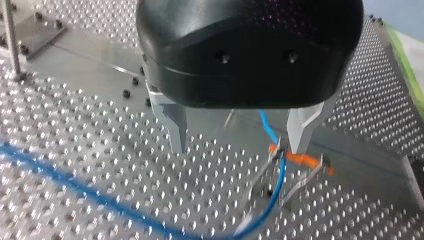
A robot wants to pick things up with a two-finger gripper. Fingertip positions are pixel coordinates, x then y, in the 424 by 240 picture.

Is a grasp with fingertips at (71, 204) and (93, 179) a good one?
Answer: Yes

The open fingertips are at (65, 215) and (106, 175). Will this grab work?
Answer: Yes

